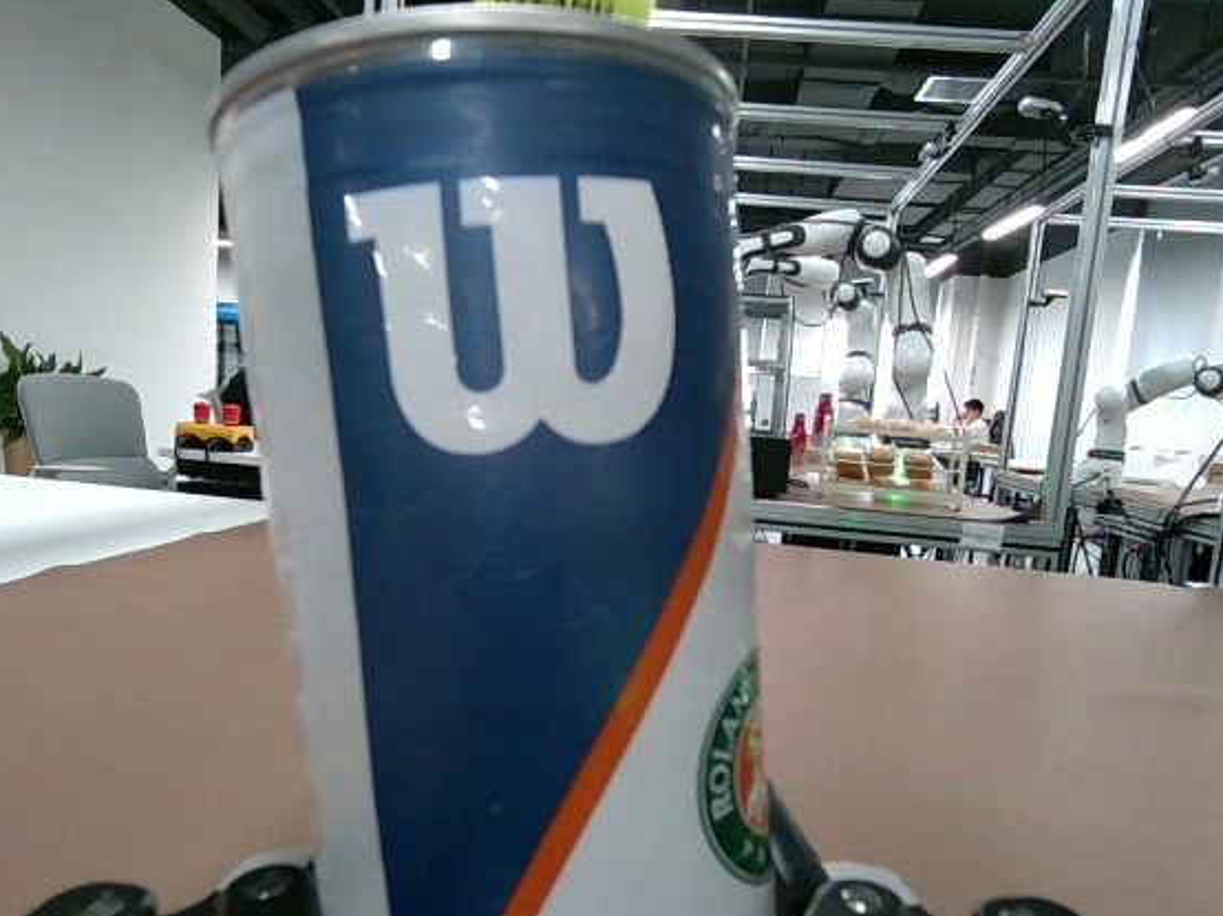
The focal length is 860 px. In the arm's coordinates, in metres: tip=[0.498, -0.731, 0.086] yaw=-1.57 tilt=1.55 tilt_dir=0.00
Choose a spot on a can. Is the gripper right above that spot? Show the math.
Can: at (482, 204)
Going straight down, the gripper lands: below the picture
Gap right in the picture: about -0.013 m
Gap up in the picture: about -0.065 m, ignoring height (the point only appears above the landing spot because of the viewpoint)
Picture right, in the arm's axes = (cos(yaw), sin(yaw)) = (cos(-1.57), sin(-1.57)) = (0.001, -1.000)
Picture up, in the arm's axes = (-sin(yaw), cos(yaw)) = (1.000, 0.001)
Move = gap right * picture right + gap up * picture up = -0.013 * (0.001, -1.000) + (-0.065) * (1.000, 0.001) = (-0.065, 0.013) m
Target = tip + move = (0.498, -0.731) + (-0.065, 0.013) = (0.433, -0.718) m
Length of the move = sqrt((-0.065)^2 + 0.013^2) = 0.066 m
Lined up (within 0.02 m)? 0.066 >= 0.02, so no
